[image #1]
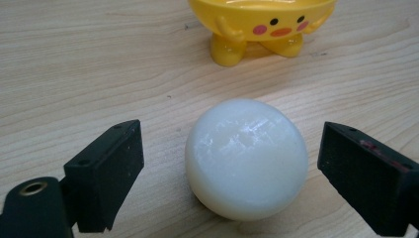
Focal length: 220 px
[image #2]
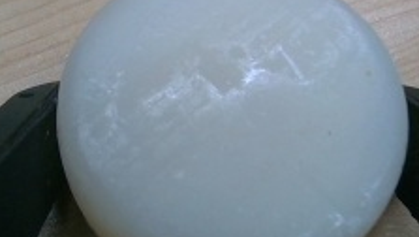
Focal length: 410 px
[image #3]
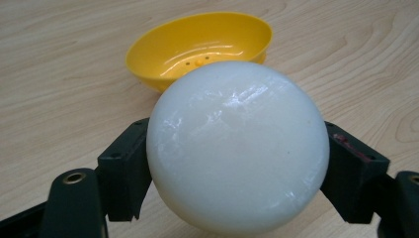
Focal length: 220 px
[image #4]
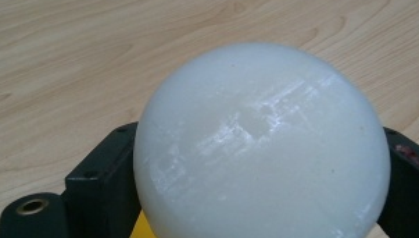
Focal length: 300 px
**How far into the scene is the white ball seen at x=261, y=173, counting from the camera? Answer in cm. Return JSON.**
{"answer_cm": 6.6}

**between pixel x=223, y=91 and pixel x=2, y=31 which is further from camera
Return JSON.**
{"answer": "pixel x=2, y=31"}

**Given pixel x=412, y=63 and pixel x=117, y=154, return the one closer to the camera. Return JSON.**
{"answer": "pixel x=117, y=154"}

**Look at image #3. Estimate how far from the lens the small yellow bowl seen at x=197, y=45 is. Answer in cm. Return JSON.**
{"answer_cm": 20.8}

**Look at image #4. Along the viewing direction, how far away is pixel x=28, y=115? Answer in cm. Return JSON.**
{"answer_cm": 22.2}

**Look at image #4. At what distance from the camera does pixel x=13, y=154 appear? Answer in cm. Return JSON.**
{"answer_cm": 20.7}

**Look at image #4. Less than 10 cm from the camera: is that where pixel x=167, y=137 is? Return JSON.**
{"answer": true}

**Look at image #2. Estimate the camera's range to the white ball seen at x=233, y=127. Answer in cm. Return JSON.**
{"answer_cm": 6.9}

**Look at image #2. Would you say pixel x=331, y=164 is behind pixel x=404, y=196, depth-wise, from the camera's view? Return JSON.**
{"answer": false}

